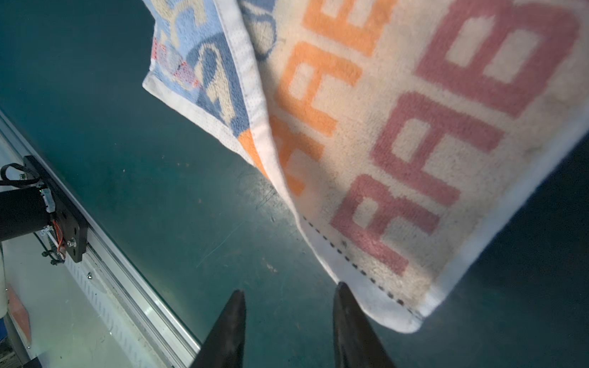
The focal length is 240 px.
range to the spot at pixel (428, 62) (metres) = 0.101
range to the spot at pixel (421, 277) (metres) = 0.126
range to the spot at pixel (215, 64) (metres) = 0.142
range to the spot at pixel (326, 247) (metres) = 0.147
